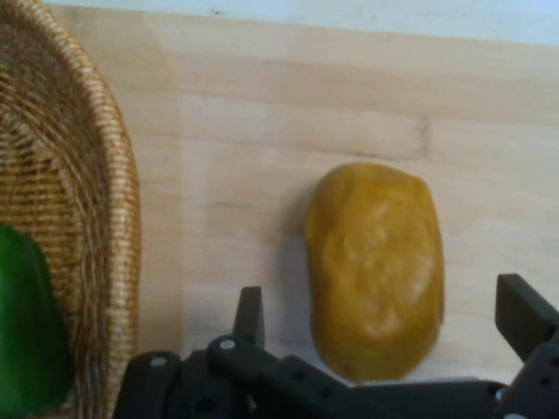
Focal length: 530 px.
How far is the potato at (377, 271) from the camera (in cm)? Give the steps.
Real size ≈ 5.5 cm
Edges: (309, 276), (442, 267)
Size in pixels = √((442 - 309)² + (276 - 267)²) = 133 px
Distance = focal length · real size / size in pixels = 530 · 5.5 / 133 = 21.9 cm
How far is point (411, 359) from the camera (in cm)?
21.2
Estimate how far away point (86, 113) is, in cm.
20.5
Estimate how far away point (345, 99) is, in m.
0.276
